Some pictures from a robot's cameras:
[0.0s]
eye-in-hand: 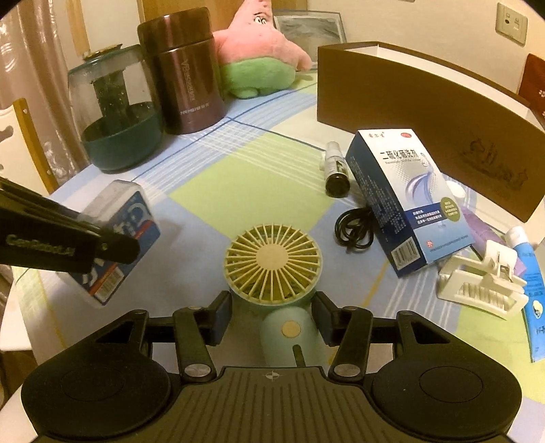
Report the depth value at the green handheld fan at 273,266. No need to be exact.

14 centimeters

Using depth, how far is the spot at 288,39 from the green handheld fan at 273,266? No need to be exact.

58 centimeters

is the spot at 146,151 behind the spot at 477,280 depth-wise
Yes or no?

Yes

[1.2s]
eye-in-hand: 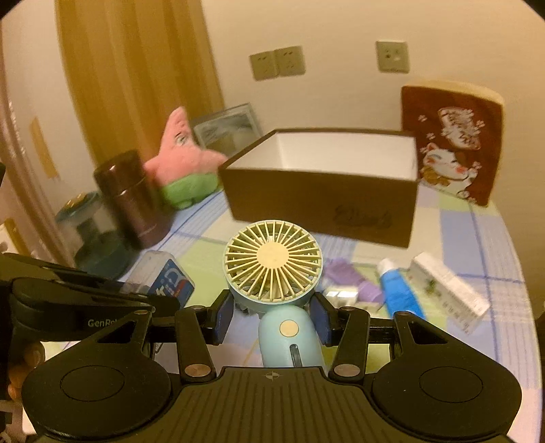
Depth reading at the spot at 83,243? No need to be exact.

36 centimeters

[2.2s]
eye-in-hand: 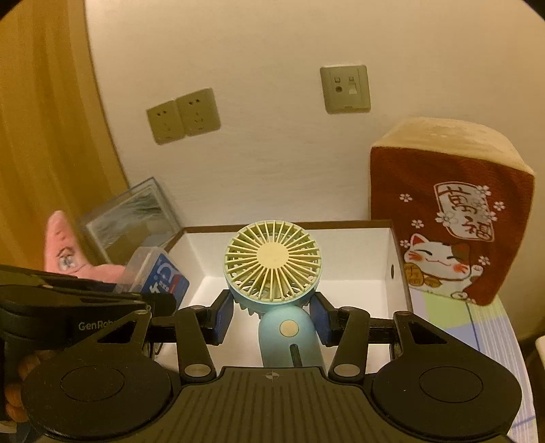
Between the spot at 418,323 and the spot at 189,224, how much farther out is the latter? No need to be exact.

56 centimeters

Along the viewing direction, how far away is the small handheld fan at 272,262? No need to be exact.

14 centimeters

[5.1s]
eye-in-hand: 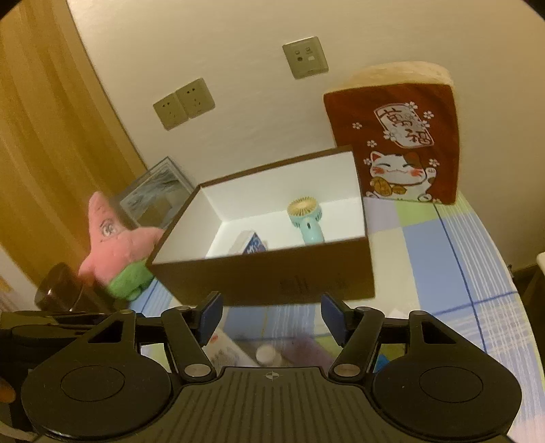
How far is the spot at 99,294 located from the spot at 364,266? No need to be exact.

49 centimeters

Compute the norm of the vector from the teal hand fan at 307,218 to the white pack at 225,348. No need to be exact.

27 centimeters

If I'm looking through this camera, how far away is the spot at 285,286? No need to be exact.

34 centimeters

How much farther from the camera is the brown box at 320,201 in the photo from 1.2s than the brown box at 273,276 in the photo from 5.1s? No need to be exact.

6 centimeters

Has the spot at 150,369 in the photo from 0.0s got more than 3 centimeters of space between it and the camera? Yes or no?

Yes

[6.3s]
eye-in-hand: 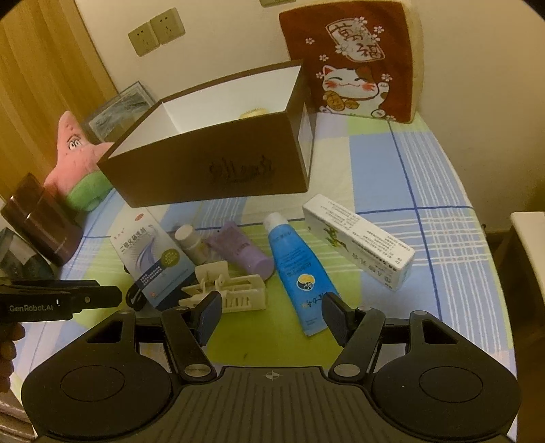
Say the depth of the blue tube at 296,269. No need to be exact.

25 centimeters

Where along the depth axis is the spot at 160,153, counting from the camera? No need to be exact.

31 centimeters

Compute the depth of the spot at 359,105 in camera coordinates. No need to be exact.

40 centimeters

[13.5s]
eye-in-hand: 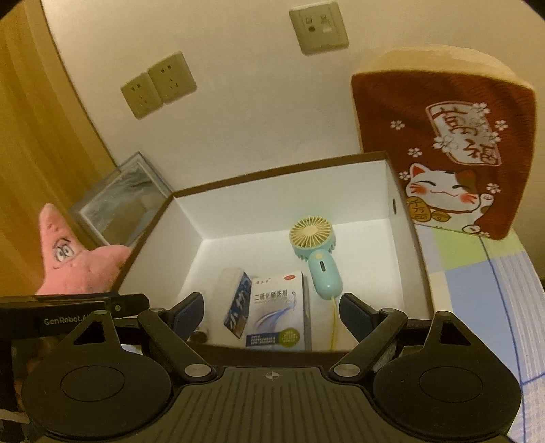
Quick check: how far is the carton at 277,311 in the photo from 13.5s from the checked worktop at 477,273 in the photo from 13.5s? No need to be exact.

26 centimeters

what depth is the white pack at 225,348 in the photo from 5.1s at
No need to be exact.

28 centimeters

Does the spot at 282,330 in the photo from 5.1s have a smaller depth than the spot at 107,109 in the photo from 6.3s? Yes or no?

Yes

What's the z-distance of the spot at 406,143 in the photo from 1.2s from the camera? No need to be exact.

47 centimeters

